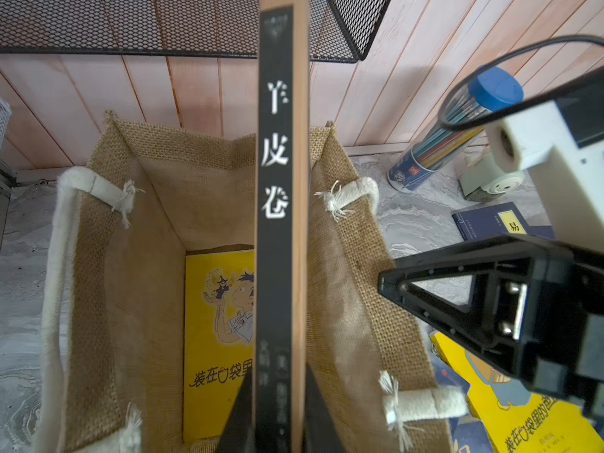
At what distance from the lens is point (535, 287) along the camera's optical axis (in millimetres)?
126

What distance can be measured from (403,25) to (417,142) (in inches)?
6.23

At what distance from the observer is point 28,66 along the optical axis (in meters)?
0.265

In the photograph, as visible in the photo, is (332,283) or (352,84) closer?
(332,283)

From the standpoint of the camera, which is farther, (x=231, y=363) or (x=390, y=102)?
(x=390, y=102)

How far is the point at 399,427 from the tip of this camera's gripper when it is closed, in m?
0.101

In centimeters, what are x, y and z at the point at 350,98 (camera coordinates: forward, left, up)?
(45.6, -8.2, 20.8)

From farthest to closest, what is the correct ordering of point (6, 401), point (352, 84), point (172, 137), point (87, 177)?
point (352, 84) → point (6, 401) → point (172, 137) → point (87, 177)

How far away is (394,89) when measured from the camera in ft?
1.539

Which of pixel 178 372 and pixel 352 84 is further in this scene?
pixel 352 84

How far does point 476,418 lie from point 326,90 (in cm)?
50.0

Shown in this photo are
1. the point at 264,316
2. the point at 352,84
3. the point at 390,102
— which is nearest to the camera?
the point at 264,316

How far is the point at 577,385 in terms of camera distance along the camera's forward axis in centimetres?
12.2

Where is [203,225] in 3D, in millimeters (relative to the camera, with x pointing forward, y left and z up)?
(300, 121, 0)

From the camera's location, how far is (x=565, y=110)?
121 mm

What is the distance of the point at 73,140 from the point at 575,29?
825mm

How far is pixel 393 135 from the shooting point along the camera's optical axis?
57.4 centimetres

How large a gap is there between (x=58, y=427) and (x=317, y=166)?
0.210 metres

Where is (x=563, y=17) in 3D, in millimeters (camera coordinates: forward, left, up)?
(446, -404, 306)

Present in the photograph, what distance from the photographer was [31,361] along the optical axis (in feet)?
0.893

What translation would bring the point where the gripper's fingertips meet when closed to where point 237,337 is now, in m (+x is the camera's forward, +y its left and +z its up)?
(0.228, 0.076, -0.084)

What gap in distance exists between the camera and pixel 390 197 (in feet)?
1.646

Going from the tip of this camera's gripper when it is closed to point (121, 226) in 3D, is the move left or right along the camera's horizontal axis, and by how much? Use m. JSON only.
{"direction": "left", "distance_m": 0.123}

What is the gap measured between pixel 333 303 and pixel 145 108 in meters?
0.357

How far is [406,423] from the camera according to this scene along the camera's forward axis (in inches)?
5.95

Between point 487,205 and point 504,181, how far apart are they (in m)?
0.079

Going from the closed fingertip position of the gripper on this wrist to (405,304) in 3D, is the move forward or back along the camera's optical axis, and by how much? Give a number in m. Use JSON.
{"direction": "forward", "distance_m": 0.069}
